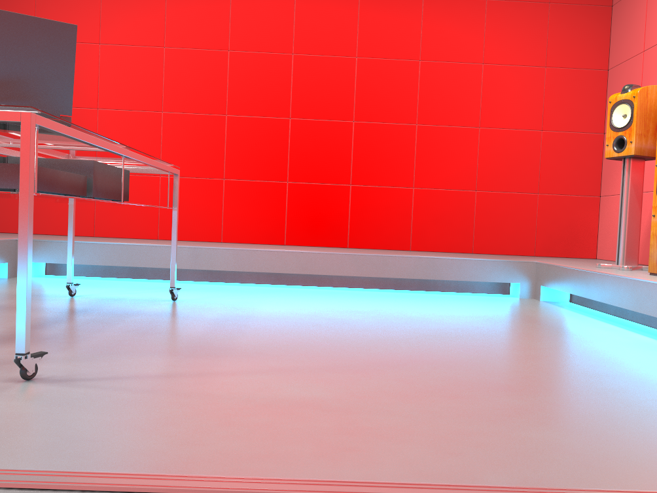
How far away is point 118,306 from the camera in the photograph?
9.00ft

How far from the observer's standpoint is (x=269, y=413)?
4.30 ft

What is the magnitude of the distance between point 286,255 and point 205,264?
0.54 metres

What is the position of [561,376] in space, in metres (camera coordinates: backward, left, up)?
(-1.77, -0.71, -0.40)

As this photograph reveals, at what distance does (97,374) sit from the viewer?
1.57 metres

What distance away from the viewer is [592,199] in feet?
15.2

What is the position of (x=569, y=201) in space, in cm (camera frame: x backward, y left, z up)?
(-463, -193, 36)

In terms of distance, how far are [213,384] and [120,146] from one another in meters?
1.07

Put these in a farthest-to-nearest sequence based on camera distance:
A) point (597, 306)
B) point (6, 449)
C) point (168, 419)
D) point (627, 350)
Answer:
point (597, 306) → point (627, 350) → point (168, 419) → point (6, 449)

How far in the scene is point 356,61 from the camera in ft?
14.9

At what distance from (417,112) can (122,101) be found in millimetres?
2306

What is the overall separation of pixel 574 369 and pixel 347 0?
3.59 meters

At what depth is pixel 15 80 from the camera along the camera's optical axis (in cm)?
165

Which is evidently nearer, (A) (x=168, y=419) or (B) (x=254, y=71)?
(A) (x=168, y=419)

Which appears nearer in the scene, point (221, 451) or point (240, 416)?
point (221, 451)

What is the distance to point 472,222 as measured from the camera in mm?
4621

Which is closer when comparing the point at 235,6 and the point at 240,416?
the point at 240,416

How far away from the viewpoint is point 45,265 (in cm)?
397

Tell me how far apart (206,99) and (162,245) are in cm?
138

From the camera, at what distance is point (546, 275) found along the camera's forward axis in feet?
12.0

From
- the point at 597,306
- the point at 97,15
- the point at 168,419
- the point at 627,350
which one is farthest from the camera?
the point at 97,15

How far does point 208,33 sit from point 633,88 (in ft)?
9.94

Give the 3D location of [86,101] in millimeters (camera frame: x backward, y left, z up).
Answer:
(-4524, 1882, 1126)
